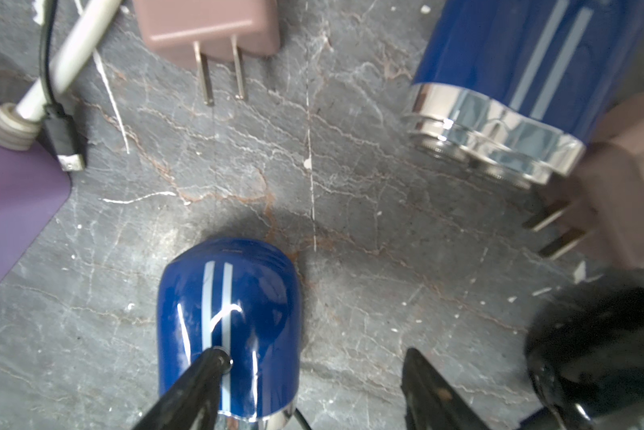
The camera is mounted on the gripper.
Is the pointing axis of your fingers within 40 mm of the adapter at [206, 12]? no
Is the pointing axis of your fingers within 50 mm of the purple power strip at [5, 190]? no
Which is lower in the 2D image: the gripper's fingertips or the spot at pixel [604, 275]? the gripper's fingertips
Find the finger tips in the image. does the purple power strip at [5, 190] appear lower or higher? higher
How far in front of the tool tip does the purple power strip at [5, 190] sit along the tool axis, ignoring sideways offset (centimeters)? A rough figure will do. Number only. 2
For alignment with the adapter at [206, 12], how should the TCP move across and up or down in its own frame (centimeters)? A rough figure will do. left by 3 / up by 10
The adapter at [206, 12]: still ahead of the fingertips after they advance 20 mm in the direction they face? yes
